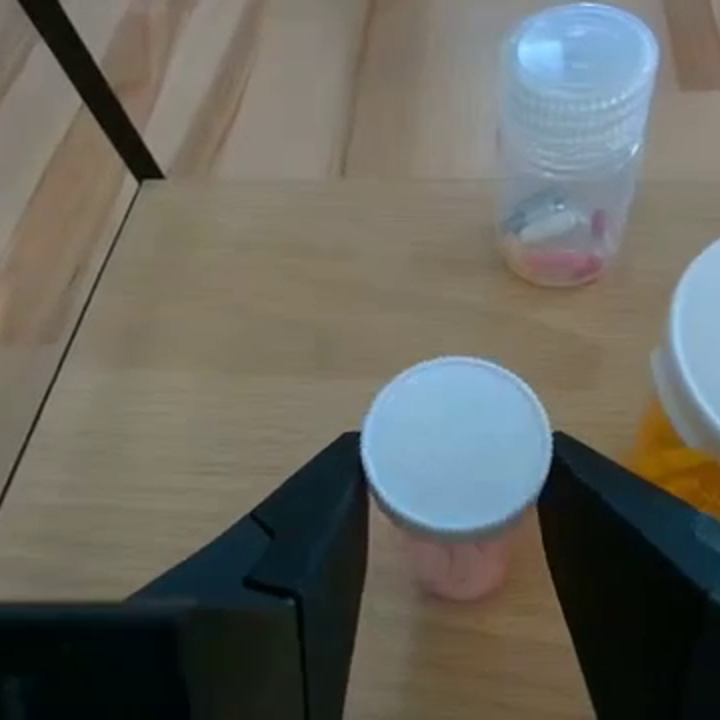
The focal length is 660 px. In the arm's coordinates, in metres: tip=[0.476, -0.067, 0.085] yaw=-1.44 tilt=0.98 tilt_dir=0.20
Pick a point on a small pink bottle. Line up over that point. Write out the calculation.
Small pink bottle: at (457, 477)
Spot straight below the gripper: (470, 473)
Error right in the image ~ -0.002 m
Error up in the image ~ -0.010 m
Image right, in the arm's axes = (cos(yaw), sin(yaw)) = (cos(-1.44), sin(-1.44)) = (0.130, -0.991)
Image up, in the arm's axes = (-sin(yaw), cos(yaw)) = (0.991, 0.130)
Move = error right * image right + error up * image up = -0.002 * (0.130, -0.991) + (-0.010) * (0.991, 0.130) = (-0.010, 0.001) m
New position = tip + move = (0.476, -0.067) + (-0.010, 0.001) = (0.466, -0.066) m
Length of the move = sqrt((-0.010)**2 + 0.001**2) = 0.010 m
Lined up already (within 0.02 m)? 0.010 < 0.02, so yes
